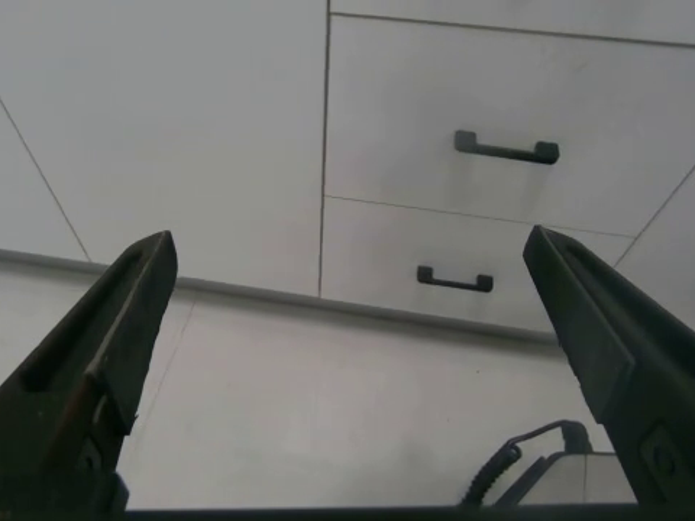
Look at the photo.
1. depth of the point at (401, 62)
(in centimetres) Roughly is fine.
approx. 41 centimetres
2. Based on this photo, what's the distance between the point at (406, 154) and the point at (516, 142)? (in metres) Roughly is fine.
approx. 0.10 metres
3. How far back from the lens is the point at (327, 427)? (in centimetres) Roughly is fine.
approx. 65 centimetres
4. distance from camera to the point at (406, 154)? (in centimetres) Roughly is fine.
approx. 47 centimetres
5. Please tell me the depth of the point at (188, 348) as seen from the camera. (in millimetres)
approx. 704 millimetres
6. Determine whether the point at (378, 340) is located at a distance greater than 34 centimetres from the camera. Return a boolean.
true
